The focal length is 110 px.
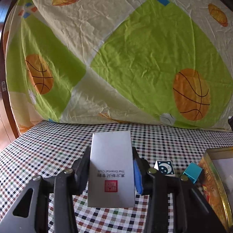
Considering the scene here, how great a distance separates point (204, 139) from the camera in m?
0.277

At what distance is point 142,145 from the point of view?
28.0cm

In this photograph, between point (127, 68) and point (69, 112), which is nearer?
point (127, 68)

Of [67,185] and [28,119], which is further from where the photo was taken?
[28,119]

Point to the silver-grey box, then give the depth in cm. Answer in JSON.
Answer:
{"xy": [111, 170], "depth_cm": 8.8}

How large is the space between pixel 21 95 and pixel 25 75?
0.115 metres

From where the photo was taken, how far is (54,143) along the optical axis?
0.907ft

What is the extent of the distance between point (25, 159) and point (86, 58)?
0.330m

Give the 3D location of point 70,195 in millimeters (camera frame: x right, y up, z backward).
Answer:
(-29, -50, -53)

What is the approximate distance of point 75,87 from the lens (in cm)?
32.4

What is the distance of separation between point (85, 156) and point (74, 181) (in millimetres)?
31

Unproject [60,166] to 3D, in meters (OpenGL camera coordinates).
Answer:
(-0.122, -0.110, -0.200)

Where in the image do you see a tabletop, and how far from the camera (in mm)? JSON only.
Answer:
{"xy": [33, 161], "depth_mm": 199}

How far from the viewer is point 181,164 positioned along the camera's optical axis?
20.5 cm

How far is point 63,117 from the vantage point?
351mm

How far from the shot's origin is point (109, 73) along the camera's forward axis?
291mm

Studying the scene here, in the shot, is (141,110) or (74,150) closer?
(74,150)

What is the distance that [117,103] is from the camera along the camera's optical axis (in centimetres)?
34.2

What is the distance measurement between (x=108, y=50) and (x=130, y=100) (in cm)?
16.0
